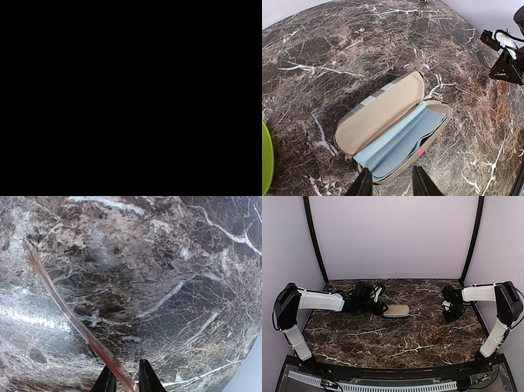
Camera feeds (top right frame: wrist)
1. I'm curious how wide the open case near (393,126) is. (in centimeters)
~9.4 cm
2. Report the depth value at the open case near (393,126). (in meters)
~0.194 m
